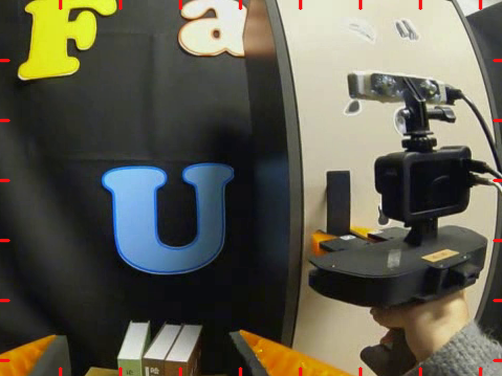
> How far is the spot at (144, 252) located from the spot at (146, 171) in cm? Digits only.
24.0
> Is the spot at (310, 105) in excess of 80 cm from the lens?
No
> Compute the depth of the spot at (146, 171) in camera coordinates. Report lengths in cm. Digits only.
81.1
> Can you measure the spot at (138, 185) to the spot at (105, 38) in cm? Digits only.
48.4
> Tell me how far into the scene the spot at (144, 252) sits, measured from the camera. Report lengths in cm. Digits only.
81.2
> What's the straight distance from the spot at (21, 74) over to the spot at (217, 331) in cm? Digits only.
98.1
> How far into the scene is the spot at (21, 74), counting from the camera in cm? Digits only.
69.8
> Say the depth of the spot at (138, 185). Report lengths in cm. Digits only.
80.6
